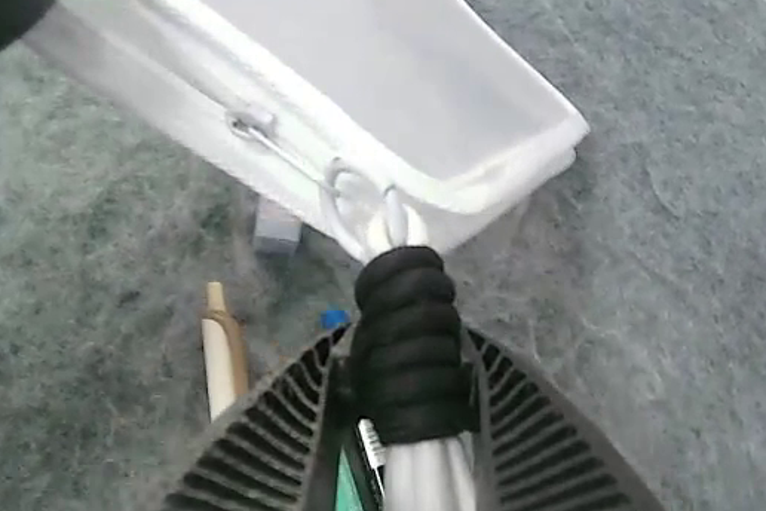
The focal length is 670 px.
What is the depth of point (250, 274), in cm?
25.7
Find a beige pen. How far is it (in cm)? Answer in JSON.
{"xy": [226, 354], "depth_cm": 23.6}
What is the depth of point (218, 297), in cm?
24.8
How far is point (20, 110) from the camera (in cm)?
27.1
